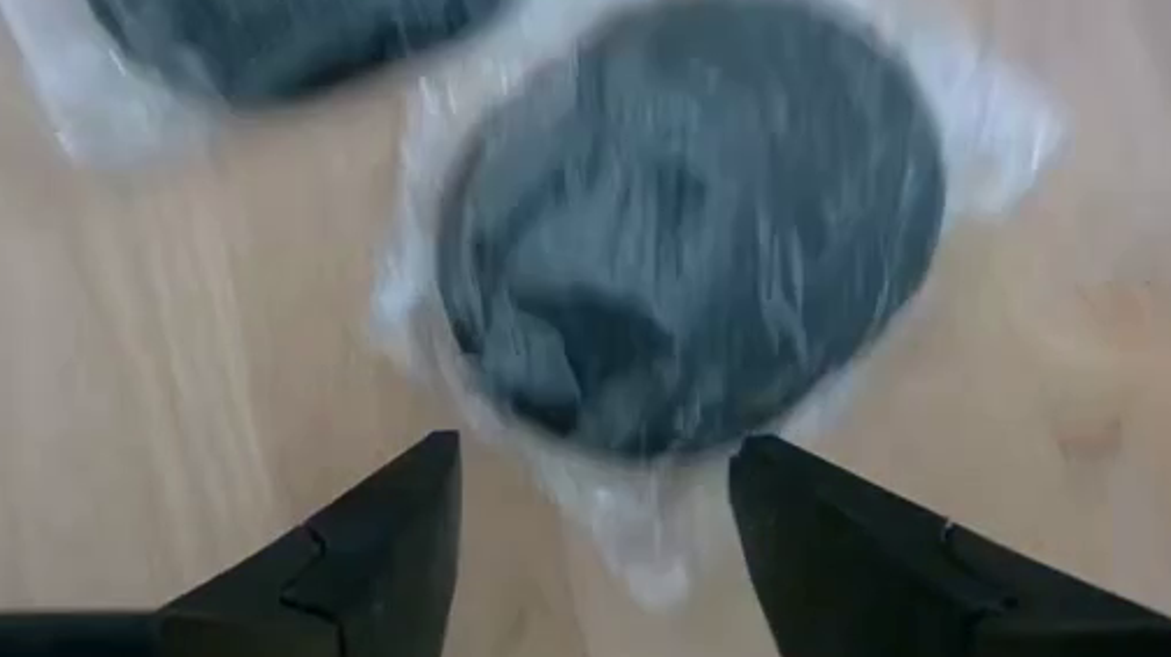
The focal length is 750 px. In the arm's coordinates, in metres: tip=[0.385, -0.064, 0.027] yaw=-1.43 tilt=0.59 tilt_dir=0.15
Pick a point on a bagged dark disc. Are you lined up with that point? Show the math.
Bagged dark disc: pixel (691, 219)
Going straight down, the gripper lands at: (582, 469)
Offset right in the picture ≈ 0.019 m
Offset up in the picture ≈ 0.045 m
Picture right, in the arm's axes = (cos(yaw), sin(yaw)) = (cos(-1.43), sin(-1.43)) = (0.140, -0.990)
Picture up, in the arm's axes = (-sin(yaw), cos(yaw)) = (0.990, 0.140)
Move = offset right × picture right + offset up × picture up = 0.019 × (0.140, -0.990) + 0.045 × (0.990, 0.140) = (0.047, -0.013) m
Goal = tip + move = (0.385, -0.064) + (0.047, -0.013) = (0.432, -0.077) m
Length of the move = √(0.047² + (-0.013)²) = 0.049 m
Lined up (within 0.02 m)? 0.049 ≥ 0.02, so no
